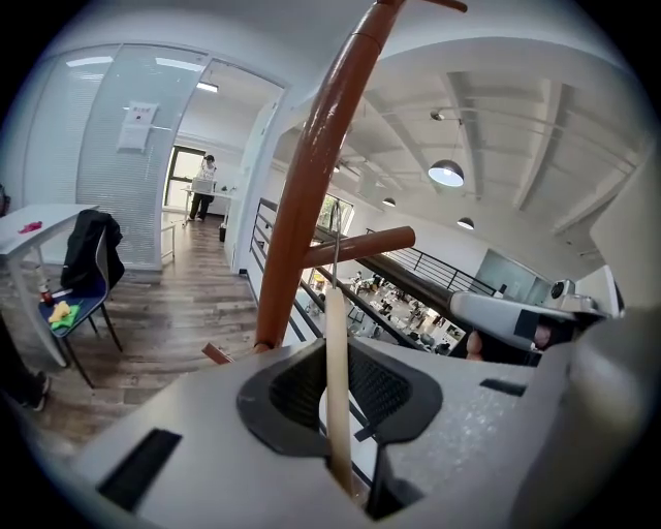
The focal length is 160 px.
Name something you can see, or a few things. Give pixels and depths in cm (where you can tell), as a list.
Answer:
- hanger (336, 351)
- peg (362, 245): 11.8 cm

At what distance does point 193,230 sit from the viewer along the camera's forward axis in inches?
104.63

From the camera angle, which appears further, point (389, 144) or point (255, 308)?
point (389, 144)

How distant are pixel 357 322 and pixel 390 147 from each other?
622.2cm

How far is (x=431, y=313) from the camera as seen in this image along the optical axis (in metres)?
5.549

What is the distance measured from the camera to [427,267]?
5.497 m

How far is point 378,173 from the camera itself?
509.9cm

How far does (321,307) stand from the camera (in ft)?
2.974

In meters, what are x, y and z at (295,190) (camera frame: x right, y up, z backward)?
(-0.026, 0.051, -0.103)

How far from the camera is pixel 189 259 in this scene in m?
1.759

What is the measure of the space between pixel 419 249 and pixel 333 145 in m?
6.596

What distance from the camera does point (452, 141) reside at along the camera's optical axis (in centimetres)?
238.8

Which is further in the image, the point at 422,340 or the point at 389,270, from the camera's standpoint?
the point at 422,340

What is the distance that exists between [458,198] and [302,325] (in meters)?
6.416

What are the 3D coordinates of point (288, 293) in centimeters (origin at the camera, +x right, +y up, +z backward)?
(-3.8, -2.7, -13.4)

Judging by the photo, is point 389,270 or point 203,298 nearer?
point 389,270

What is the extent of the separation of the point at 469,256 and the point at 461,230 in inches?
37.38

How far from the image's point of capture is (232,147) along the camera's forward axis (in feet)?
9.990
